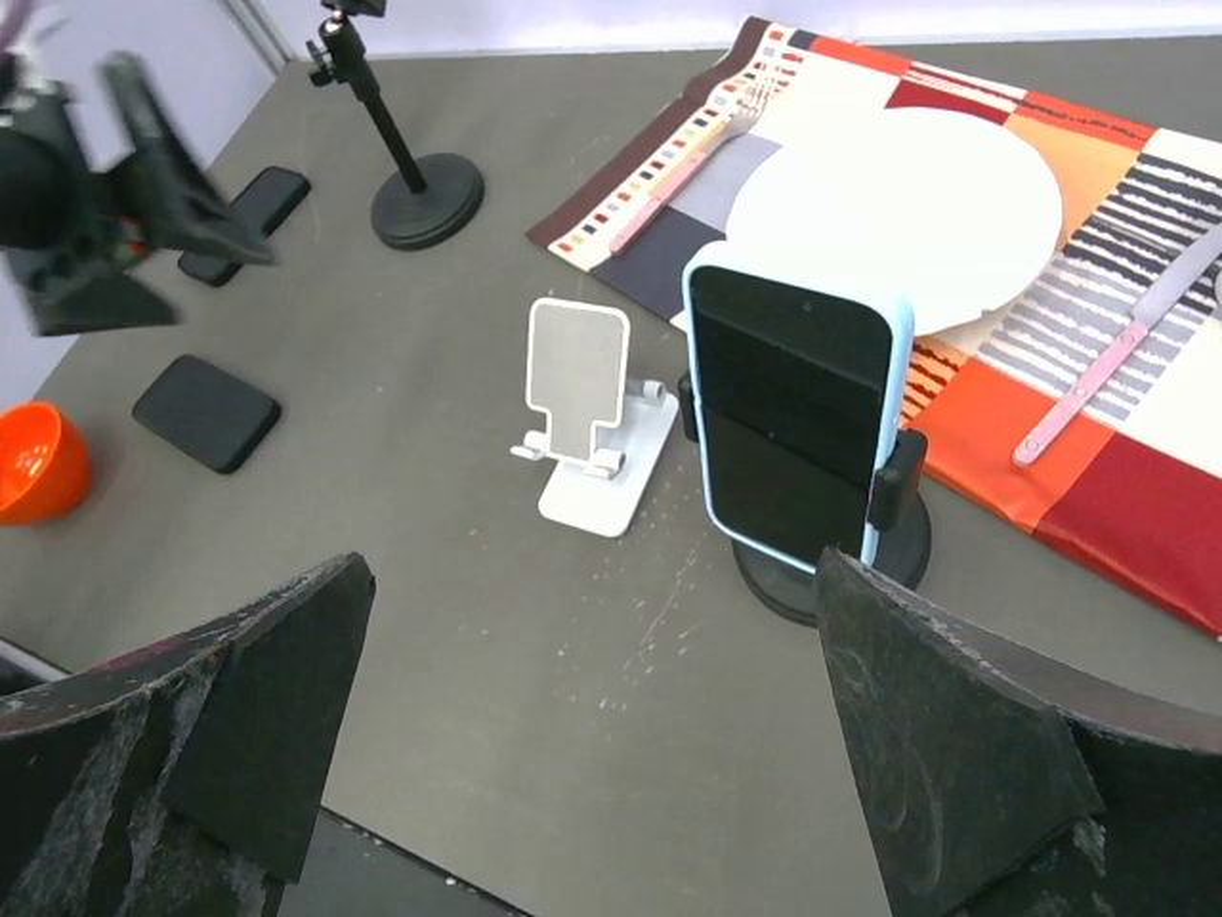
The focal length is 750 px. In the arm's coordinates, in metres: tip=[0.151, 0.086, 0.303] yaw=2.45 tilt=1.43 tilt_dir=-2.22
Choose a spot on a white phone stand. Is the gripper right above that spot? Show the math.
White phone stand: pixel (608, 425)
Going straight down, the gripper lands at: (758, 786)
Error right in the image ≈ -0.059 m
Error up in the image ≈ 0.187 m
Image right, in the arm's axes = (cos(yaw), sin(yaw)) = (cos(2.45), sin(2.45)) = (-0.770, 0.638)
Image up, in the arm's axes = (-sin(yaw), cos(yaw)) = (-0.638, -0.770)
Move = error right · image right + error up · image up = -0.059 · (-0.770, 0.638) + 0.187 · (-0.638, -0.770) = (-0.074, -0.182) m
Goal = tip + move = (0.151, 0.086) + (-0.074, -0.182) = (0.077, -0.096) m
Distance to move = √((-0.074)² + (-0.182)²) = 0.196 m
Lined up (within 0.02 m)? 0.196 ≥ 0.02, so no
